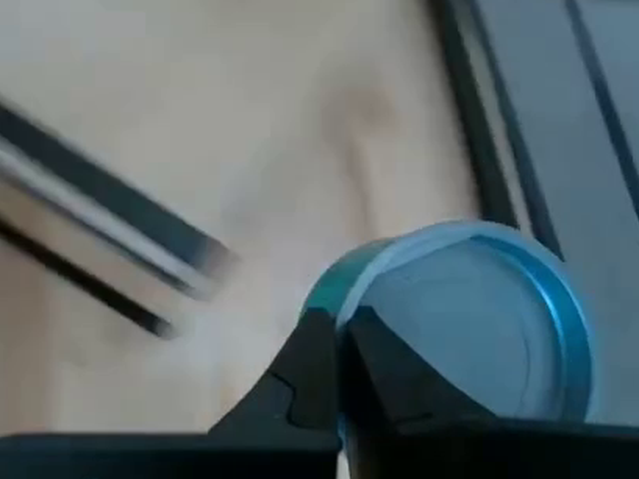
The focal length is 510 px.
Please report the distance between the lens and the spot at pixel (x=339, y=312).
About 9.9 centimeters from the camera.

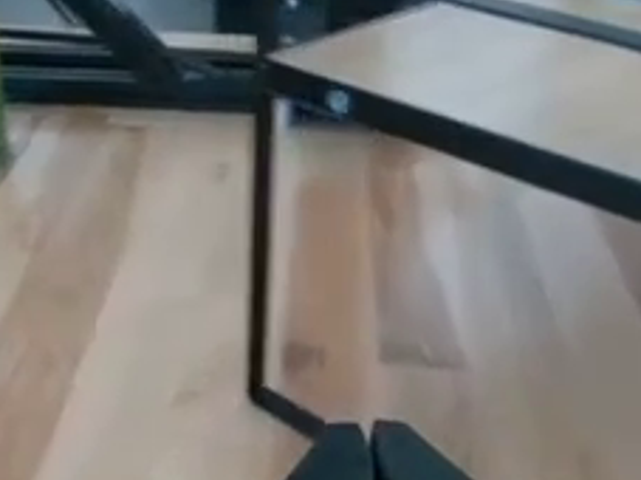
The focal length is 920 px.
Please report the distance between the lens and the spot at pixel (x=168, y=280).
About 46.4 centimeters from the camera.

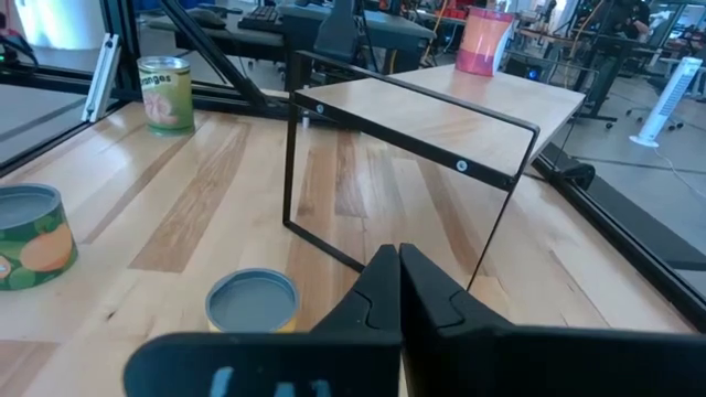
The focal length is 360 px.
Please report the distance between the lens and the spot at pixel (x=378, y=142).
About 62.8 centimeters from the camera.

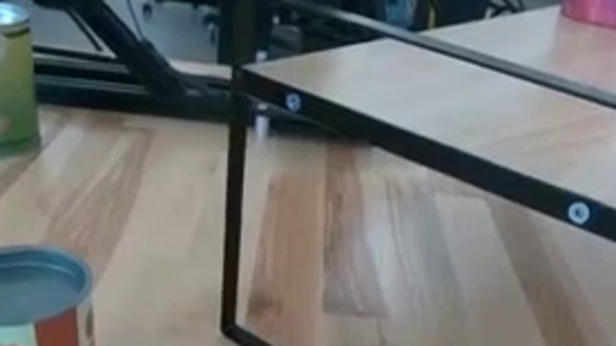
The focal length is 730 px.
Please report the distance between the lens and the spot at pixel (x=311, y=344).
About 39.0 centimeters from the camera.

